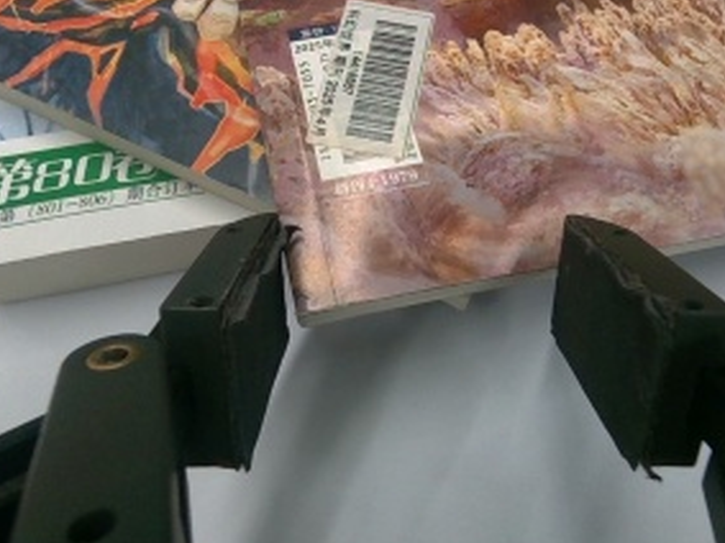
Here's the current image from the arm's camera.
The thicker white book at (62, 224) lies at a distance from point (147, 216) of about 1.7 centimetres.
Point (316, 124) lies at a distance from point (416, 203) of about 2.5 centimetres.
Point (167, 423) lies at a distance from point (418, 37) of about 9.4 centimetres.
